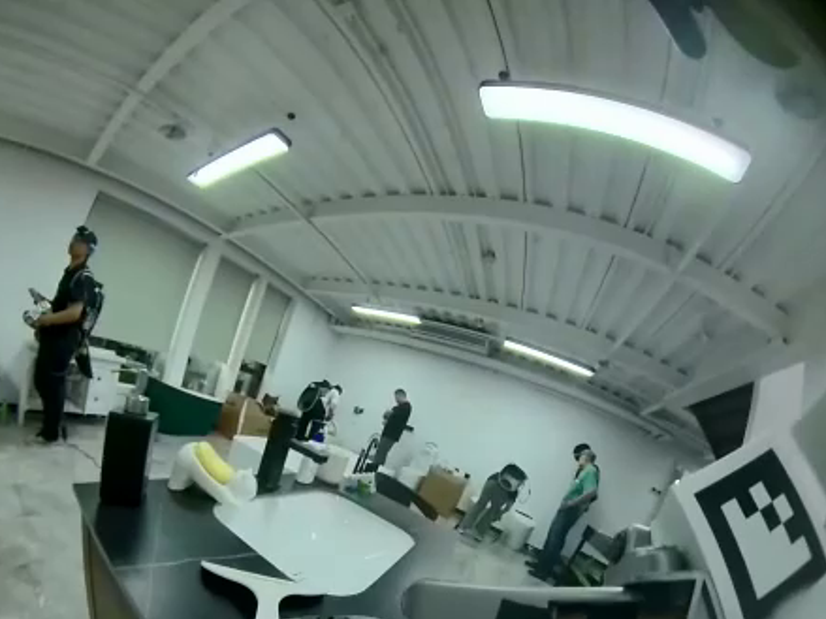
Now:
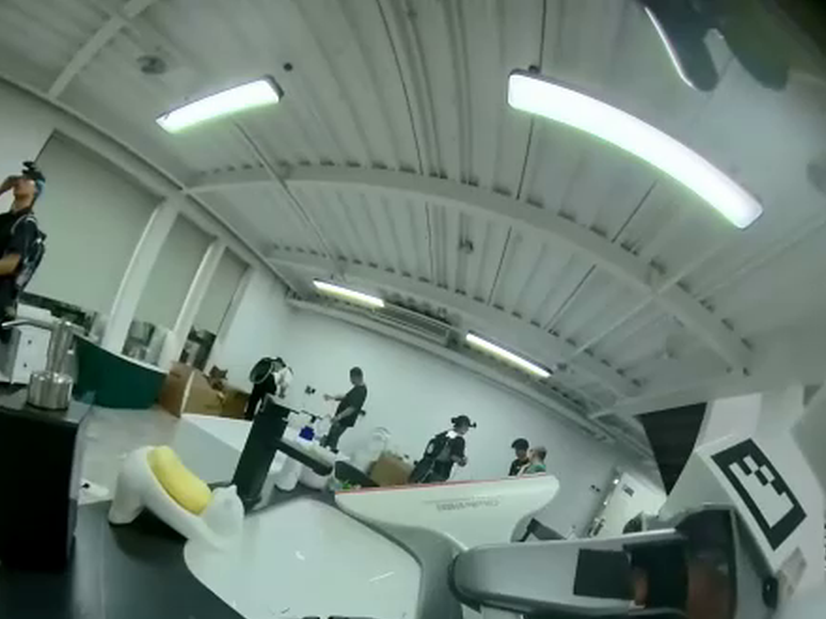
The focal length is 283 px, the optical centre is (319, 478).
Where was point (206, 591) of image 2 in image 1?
[223, 527]
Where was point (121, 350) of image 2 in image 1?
[180, 384]
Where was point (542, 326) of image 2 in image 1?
[579, 324]
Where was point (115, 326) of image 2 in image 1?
[174, 362]
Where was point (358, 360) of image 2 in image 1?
[403, 377]
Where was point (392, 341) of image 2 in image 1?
[435, 356]
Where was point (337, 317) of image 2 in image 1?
[380, 338]
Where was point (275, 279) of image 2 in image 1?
[317, 308]
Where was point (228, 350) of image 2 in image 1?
[278, 378]
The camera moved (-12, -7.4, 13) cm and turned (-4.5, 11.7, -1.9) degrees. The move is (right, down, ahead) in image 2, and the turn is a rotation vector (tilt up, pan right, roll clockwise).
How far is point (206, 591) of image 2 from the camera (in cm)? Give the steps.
Match in image 1: (223, 527)
Lens distortion: too large to triangulate
Estimated depth ~ 25.5 cm
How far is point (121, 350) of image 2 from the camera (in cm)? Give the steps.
Match in image 1: (180, 384)
Lens distortion: too large to triangulate
Estimated depth ~ 300.1 cm
